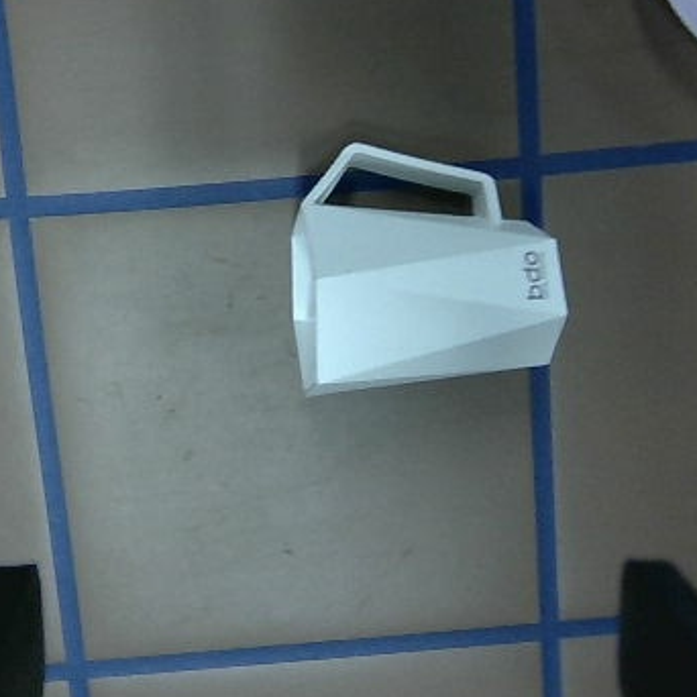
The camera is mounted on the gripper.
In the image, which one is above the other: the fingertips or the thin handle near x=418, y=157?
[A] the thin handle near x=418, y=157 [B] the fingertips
A
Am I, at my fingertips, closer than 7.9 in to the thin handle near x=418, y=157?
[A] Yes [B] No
B
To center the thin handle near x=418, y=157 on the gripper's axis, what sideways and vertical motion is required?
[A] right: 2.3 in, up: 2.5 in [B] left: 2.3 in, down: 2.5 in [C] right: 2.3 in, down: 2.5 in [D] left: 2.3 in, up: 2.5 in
A
